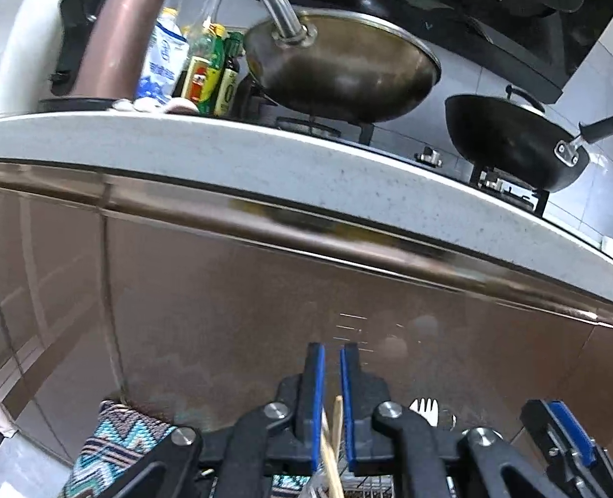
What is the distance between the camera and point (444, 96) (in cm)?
67.6

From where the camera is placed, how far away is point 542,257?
208 mm

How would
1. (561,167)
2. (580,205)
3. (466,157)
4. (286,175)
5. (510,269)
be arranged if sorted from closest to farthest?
(286,175)
(510,269)
(561,167)
(466,157)
(580,205)

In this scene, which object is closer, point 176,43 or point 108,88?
point 108,88

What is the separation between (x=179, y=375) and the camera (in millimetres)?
273

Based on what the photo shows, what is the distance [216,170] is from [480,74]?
2.712 feet

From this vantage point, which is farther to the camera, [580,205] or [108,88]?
[580,205]

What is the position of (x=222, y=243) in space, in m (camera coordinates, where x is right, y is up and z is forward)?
(-0.063, 0.005, 0.221)

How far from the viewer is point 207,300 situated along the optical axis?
240mm

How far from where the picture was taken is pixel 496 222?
20.1 cm

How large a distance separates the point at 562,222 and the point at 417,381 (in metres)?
0.946

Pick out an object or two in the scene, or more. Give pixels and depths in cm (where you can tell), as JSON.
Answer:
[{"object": "zigzag-patterned cloth", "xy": [110, 452], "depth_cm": 23.0}, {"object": "chopsticks", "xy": [329, 452]}]

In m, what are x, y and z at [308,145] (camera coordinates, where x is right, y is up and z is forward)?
(0.001, 0.068, 0.190)

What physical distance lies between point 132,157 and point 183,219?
6.6 cm

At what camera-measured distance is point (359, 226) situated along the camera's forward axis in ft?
0.697

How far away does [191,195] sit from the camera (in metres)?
0.209

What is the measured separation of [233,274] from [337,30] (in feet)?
1.011

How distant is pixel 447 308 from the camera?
0.770 feet
